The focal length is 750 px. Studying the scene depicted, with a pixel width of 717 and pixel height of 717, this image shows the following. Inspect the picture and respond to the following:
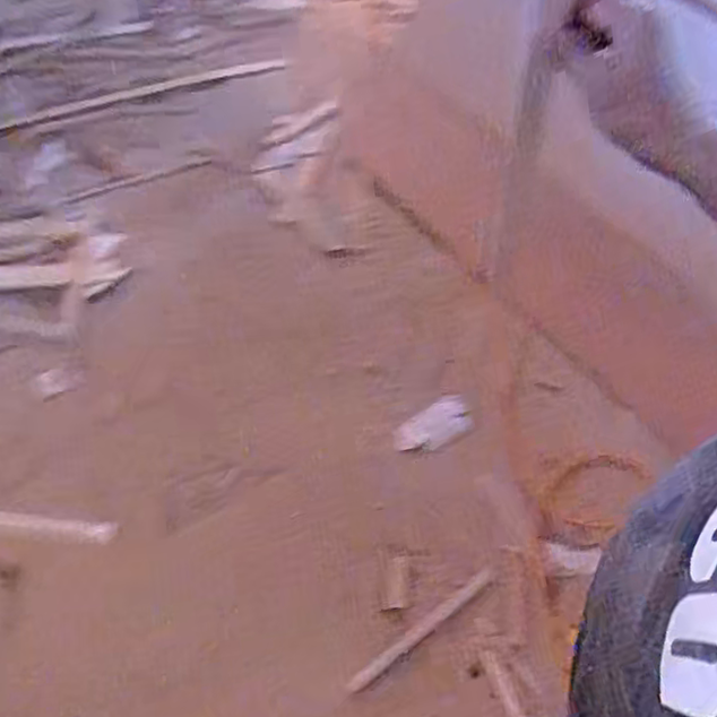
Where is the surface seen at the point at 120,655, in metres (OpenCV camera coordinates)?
(-0.446, 0.563, 1.424)

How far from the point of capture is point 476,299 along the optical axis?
6.011ft

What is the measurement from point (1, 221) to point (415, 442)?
4.396 feet

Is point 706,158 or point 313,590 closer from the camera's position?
point 313,590

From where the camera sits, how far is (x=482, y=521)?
1.531 m

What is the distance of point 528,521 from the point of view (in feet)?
5.008

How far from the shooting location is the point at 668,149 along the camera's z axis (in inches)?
68.60

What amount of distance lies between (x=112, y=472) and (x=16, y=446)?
0.279 meters

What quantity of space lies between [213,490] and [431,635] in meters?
0.544

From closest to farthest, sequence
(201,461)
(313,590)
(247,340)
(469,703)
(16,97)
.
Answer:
(469,703) → (313,590) → (201,461) → (247,340) → (16,97)

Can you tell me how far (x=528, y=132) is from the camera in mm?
1508

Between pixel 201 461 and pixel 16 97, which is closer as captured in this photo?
pixel 201 461

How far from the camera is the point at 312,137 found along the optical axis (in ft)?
7.321

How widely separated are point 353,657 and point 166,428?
706 millimetres

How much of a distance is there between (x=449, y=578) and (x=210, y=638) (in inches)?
18.80

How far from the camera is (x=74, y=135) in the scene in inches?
91.41

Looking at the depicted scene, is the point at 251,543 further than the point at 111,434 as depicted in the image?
No

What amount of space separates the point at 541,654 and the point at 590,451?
433mm

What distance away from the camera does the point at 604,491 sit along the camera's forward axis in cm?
151.7

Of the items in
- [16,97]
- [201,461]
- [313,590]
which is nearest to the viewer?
[313,590]

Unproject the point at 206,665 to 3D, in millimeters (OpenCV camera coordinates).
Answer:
(-285, 581, 1405)

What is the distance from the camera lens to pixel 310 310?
192.2cm

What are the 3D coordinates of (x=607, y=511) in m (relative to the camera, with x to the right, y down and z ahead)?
(0.514, 0.316, 1.479)
